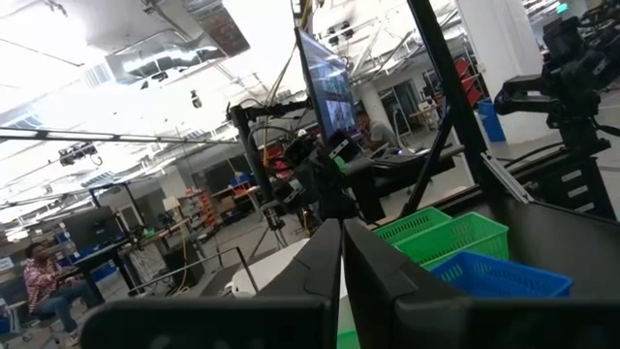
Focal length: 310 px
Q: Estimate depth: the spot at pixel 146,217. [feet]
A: 14
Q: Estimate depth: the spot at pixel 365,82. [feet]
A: 13
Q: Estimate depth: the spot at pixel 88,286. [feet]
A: 11
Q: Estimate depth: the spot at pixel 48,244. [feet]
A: 11
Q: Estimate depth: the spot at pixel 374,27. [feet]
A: 13
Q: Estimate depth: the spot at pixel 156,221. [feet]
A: 14
